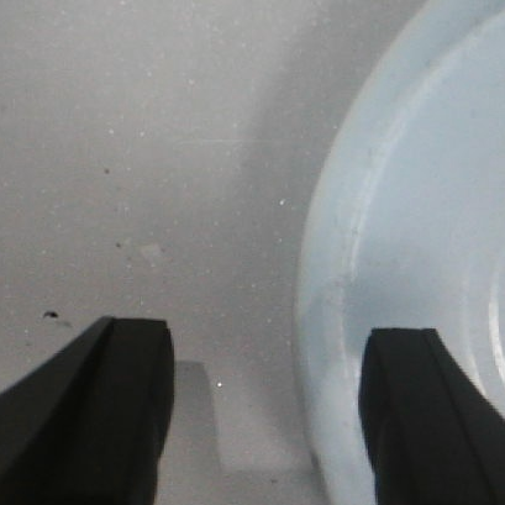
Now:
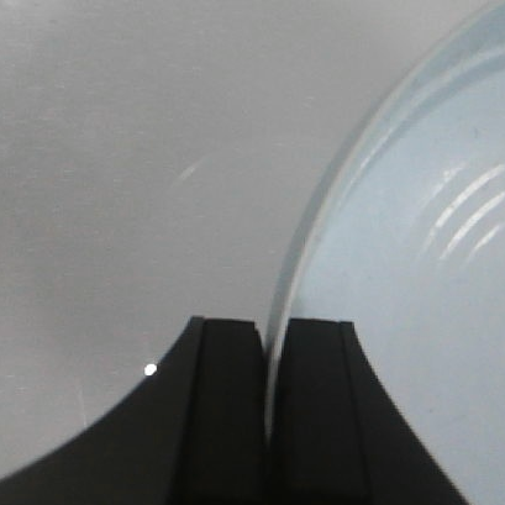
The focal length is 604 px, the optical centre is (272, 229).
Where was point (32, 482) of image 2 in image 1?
on the gripper
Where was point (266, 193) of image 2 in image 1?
out of view
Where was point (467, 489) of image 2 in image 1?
out of view
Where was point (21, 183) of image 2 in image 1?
out of view
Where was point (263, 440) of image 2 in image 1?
on the gripper
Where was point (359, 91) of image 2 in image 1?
out of view
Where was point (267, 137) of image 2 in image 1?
out of view
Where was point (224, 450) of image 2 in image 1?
on the gripper
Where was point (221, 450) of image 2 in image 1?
on the gripper
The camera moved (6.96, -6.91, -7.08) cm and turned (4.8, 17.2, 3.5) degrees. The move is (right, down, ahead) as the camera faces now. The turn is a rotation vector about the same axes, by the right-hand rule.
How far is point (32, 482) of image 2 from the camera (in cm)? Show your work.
Match in image 1: it moves with the camera, so can't triangulate
Depth ≈ 6.8 cm
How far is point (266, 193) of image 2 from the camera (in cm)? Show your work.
Match in image 1: out of view, so can't triangulate
Depth ≈ 24.2 cm
